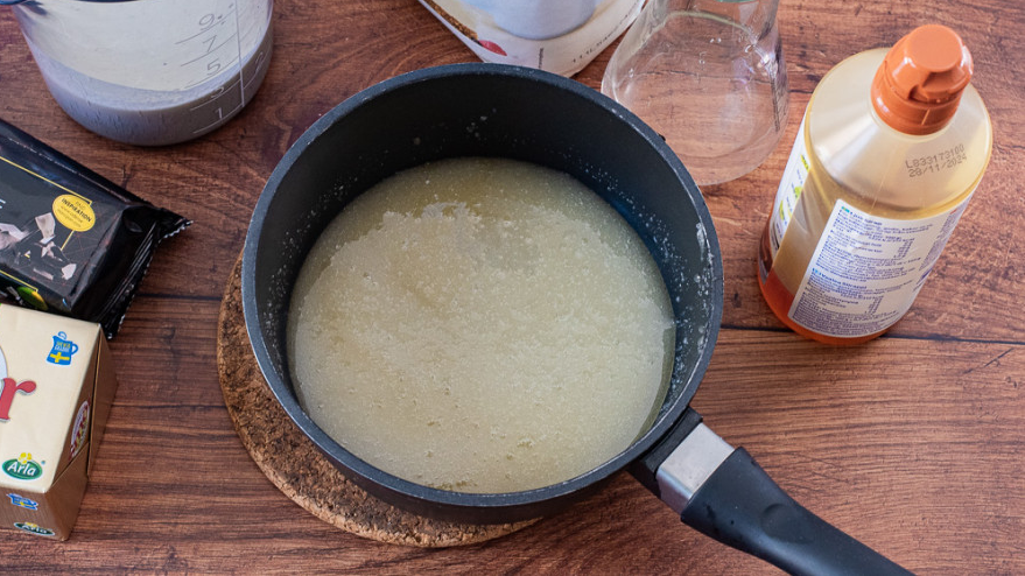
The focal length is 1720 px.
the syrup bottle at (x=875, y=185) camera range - 26.5 inches
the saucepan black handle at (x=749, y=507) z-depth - 25.2 inches
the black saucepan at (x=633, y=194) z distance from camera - 29.4 inches
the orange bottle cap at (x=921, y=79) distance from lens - 24.7 inches
